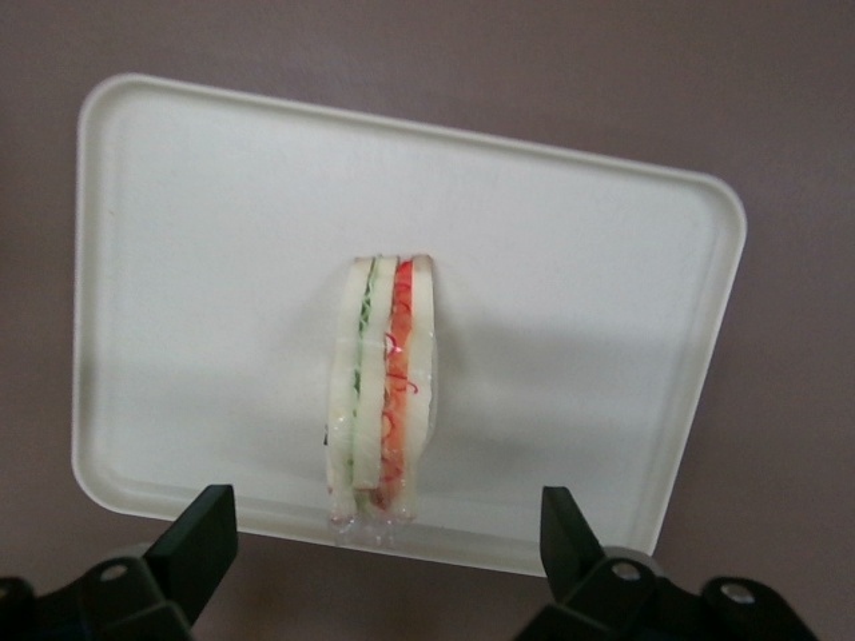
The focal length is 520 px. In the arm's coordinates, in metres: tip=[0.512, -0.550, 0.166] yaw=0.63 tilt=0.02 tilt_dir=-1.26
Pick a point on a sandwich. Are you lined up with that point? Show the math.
Sandwich: pixel (377, 389)
Spot straight below the gripper: (407, 396)
Offset right in the picture ≈ -0.015 m
Offset up in the picture ≈ 0.003 m
Picture right, in the arm's axes = (cos(yaw), sin(yaw)) = (cos(0.63), sin(0.63)) = (0.808, 0.589)
Picture up, in the arm's axes = (-sin(yaw), cos(yaw)) = (-0.589, 0.808)
Move = offset right * picture right + offset up * picture up = -0.015 * (0.808, 0.589) + 0.003 * (-0.589, 0.808) = (-0.014, -0.006) m
New position = tip + move = (0.512, -0.550) + (-0.014, -0.006) = (0.498, -0.556) m
Distance to move = sqrt((-0.014)^2 + (-0.006)^2) = 0.015 m
Lined up (within 0.02 m)? 0.015 < 0.02, so yes
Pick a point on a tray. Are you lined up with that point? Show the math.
Tray: pixel (175, 269)
Spot straight below the gripper: (407, 396)
Offset right in the picture ≈ -0.141 m
Offset up in the picture ≈ 0.060 m
Picture right, in the arm's axes = (cos(yaw), sin(yaw)) = (cos(0.63), sin(0.63)) = (0.808, 0.589)
Picture up, in the arm's axes = (-sin(yaw), cos(yaw)) = (-0.589, 0.808)
Move = offset right * picture right + offset up * picture up = -0.141 * (0.808, 0.589) + 0.060 * (-0.589, 0.808) = (-0.149, -0.035) m
New position = tip + move = (0.512, -0.550) + (-0.149, -0.035) = (0.363, -0.585) m
Distance to move = sqrt((-0.149)^2 + (-0.035)^2) = 0.153 m
Lined up (within 0.02 m)? 0.153 >= 0.02, so no
